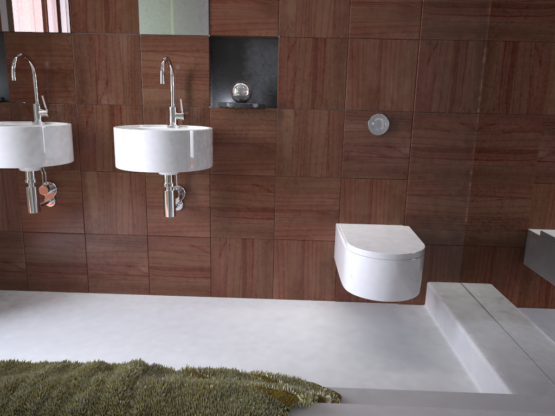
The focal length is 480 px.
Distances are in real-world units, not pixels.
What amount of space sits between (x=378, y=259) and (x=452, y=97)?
899mm

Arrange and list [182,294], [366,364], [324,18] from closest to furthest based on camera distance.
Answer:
[366,364] < [324,18] < [182,294]

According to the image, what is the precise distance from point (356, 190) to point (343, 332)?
2.19 ft

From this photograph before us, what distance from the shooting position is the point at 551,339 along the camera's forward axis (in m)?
1.55

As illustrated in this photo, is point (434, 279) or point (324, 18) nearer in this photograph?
point (324, 18)

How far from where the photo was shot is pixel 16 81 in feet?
7.39

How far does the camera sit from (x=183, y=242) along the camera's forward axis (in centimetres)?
240

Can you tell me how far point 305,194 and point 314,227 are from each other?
0.17 meters

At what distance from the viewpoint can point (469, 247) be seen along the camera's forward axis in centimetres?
227

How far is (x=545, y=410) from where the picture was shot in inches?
34.5

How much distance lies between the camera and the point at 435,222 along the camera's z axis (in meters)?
2.33

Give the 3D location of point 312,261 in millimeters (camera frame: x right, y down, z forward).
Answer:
(175, 267, 2401)

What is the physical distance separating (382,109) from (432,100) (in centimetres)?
23

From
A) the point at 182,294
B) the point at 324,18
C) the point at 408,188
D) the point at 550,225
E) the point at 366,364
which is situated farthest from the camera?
the point at 182,294

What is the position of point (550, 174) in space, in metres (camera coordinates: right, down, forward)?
(0.90, -0.11, 1.58)

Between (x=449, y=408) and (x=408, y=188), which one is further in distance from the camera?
(x=408, y=188)

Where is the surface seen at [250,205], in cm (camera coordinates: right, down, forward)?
(-13, -1, 235)

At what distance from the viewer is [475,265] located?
7.20 ft

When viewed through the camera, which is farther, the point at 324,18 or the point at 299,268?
the point at 299,268

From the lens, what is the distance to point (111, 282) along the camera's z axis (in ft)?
8.07

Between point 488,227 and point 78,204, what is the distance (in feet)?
6.28

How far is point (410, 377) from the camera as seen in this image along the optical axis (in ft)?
5.84

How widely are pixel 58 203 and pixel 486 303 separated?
205 centimetres
